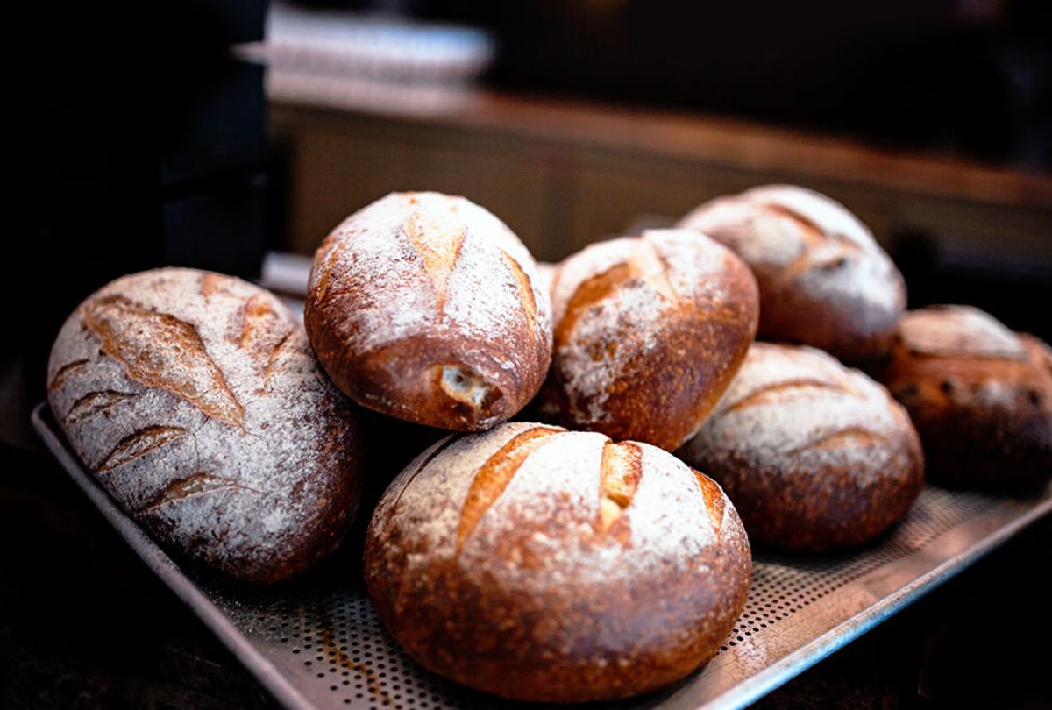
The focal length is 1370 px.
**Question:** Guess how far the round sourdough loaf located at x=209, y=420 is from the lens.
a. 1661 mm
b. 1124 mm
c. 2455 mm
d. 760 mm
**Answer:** d. 760 mm

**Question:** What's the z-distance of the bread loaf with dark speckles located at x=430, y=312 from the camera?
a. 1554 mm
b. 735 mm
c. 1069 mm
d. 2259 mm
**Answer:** b. 735 mm

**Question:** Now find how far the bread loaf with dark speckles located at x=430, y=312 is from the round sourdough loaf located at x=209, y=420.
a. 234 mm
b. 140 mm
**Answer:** b. 140 mm

